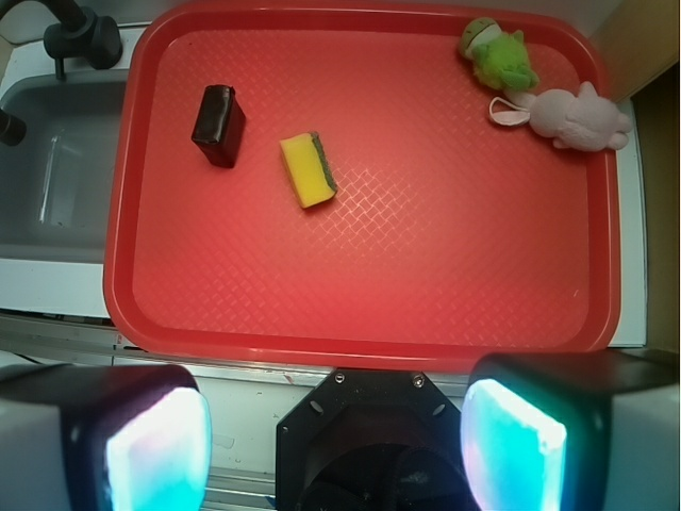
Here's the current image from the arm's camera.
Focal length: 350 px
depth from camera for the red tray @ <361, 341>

28.2 cm

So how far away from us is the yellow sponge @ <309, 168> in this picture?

27.0 cm

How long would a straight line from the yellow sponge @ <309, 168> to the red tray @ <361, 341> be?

14.2 cm

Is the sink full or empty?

The visible part of the sink looks empty.

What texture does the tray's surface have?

It has a fine raised crosshatch pattern.

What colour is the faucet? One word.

Black

